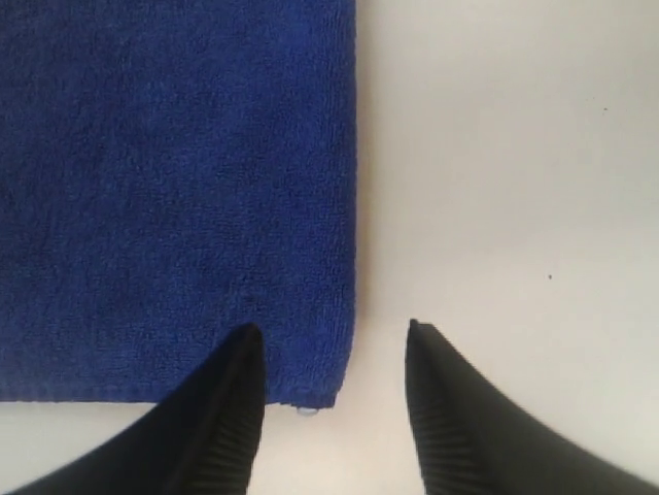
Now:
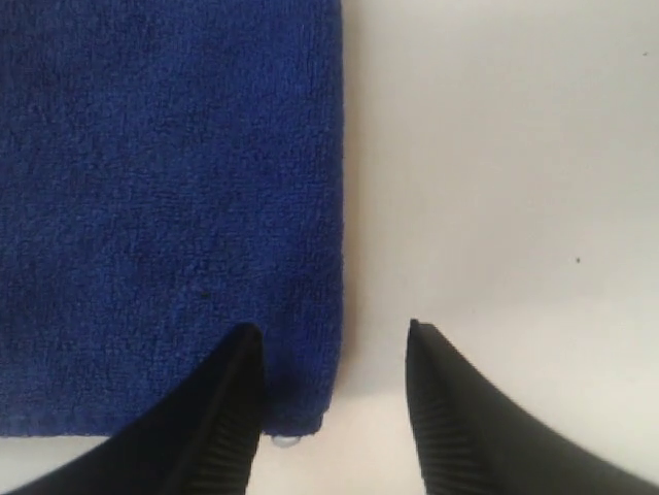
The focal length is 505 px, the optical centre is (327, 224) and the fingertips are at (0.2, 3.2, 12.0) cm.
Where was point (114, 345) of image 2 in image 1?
[184, 335]
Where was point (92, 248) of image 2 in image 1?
[169, 262]
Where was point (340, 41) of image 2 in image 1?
[354, 109]
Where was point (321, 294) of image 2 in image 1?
[338, 299]
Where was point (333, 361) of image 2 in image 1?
[347, 351]
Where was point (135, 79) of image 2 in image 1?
[203, 138]
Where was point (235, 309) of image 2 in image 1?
[273, 310]
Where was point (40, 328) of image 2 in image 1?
[130, 321]
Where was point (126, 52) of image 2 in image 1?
[196, 118]
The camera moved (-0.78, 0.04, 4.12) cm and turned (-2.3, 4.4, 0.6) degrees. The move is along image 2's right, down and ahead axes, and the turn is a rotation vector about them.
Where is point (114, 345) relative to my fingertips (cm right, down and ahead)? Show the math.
Same point in image 1: (184, 335)
Lens distortion: small
Corrected for the turn = (184, 335) rotated by (2.3, -4.4, -0.6) degrees = (144, 318)
Disparity in x = 144 − 114 = 30 px
Pixels from centre = 144 − 327 = -183 px
Depth = (focal length × move right − pixels from centre × move ahead) / disparity = (505 × (-0.78) − (-183) × 4.12) / 30 = (-393.9 − (-753.96)) / 30 = 360.06 / 30 = 12.0 cm
Right of the camera = (x − centre x) × depth / focal length = (114 − 327) × 12.0 / 505 = -5.1 cm
Down from the camera = (y − centre y) × depth / focal length = (345 − 224) × 12.0 / 505 = 2.9 cm
From the fingertips = (right, down, depth) − fingertips = (-5.1, 2.9, 12.0) − (0.2, 3.2, 12.0) = (-5.3, -0.3, 0.0) cm
Is that point where the fingertips would close? no
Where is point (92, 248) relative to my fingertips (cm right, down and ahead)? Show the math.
Same point in image 1: (169, 262)
Lens distortion: small
Corrected for the turn = (169, 262) rotated by (2.3, -4.4, -0.6) degrees = (126, 244)
Disparity in x = 126 − 92 = 34 px
Pixels from centre = 126 − 327 = -201 px
Depth = (focal length × move right − pixels from centre × move ahead) / disparity = (505 × (-0.78) − (-201) × 4.12) / 34 = (-393.9 − (-828.12)) / 34 = 434.22 / 34 = 12.8 cm
Right of the camera = (x − centre x) × depth / focal length = (92 − 327) × 12.8 / 505 = -6.0 cm
Down from the camera = (y − centre y) × depth / focal length = (248 − 224) × 12.8 / 505 = 0.6 cm
From the fingertips = (right, down, depth) − fingertips = (-6.0, 0.6, 12.8) − (0.2, 3.2, 12.0) = (-6.2, -2.6, 0.8) cm
Is that point where the fingertips would close? no
